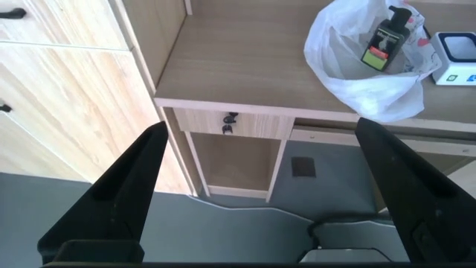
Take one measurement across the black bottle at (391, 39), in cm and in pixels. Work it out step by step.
Actual size ≈ 6.2 cm
Endpoints: (375, 30), (401, 45)
Size in pixels = sqrt((401 - 375)^2 + (45 - 30)^2) = 30 px
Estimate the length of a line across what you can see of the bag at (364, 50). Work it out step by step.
Actual size ≈ 25.7 cm
Endpoints: (311, 28), (426, 76)
Size in pixels = sqrt((426 - 311)^2 + (76 - 28)^2) = 125 px
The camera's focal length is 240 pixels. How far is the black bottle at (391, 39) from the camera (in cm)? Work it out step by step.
Depth = focal length * actual size / size in pixels = 240 * 6.2 / 30 = 49.6 cm
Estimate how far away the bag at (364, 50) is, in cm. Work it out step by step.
Depth = focal length * actual size / size in pixels = 240 * 25.7 / 125 = 49.3 cm
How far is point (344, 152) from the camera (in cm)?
128.2
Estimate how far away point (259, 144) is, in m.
1.142
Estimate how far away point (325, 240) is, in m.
1.051
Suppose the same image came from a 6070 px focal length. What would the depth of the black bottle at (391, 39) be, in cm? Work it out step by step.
Depth = focal length * actual size / size in pixels = 6070 * 6.2 / 30 = 1254.5 cm
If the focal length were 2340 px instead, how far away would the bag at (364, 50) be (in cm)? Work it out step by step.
Depth = focal length * actual size / size in pixels = 2340 * 25.7 / 125 = 481.1 cm
